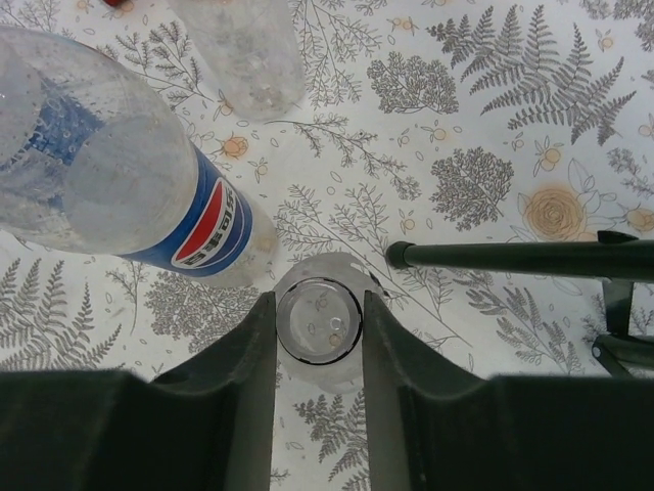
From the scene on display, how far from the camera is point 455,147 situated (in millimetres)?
293

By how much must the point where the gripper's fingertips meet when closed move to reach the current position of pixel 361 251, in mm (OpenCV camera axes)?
(25, -18, 138)

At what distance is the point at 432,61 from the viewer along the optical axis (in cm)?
30.7

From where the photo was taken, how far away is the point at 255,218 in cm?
26.9

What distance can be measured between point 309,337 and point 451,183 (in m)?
0.196

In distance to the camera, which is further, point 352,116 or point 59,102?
point 352,116

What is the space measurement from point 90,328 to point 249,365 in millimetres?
270

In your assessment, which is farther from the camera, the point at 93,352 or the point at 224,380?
the point at 93,352

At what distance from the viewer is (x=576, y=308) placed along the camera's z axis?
0.266m

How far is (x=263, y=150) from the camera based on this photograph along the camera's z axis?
308 mm

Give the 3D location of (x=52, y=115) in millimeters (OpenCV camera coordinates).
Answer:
(-68, -33, 98)

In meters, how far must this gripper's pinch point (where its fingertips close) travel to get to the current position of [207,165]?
0.078

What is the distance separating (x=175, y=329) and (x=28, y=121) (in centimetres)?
22.0

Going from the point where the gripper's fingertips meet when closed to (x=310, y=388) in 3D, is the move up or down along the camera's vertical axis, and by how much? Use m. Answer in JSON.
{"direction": "down", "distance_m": 0.075}

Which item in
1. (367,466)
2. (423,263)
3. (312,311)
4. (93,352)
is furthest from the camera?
(93,352)

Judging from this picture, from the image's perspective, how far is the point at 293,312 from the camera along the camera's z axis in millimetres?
137

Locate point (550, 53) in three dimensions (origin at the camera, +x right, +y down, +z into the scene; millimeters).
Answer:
(168, -148, 299)

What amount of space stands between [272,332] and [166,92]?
0.293 metres

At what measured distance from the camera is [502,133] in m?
0.292

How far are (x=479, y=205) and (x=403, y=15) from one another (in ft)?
0.540

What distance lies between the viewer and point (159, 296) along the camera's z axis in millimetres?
295

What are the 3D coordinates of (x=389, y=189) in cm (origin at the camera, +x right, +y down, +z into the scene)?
(4.5, -4.4, 29.3)

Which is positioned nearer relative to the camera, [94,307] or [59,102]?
[59,102]

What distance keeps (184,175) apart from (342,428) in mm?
201

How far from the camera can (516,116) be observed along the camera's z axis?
0.962 feet

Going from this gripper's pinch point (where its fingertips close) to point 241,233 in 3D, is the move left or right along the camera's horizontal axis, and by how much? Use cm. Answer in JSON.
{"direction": "left", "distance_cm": 4.5}

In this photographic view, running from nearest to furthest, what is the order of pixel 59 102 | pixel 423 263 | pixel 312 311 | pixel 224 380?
pixel 224 380
pixel 59 102
pixel 312 311
pixel 423 263
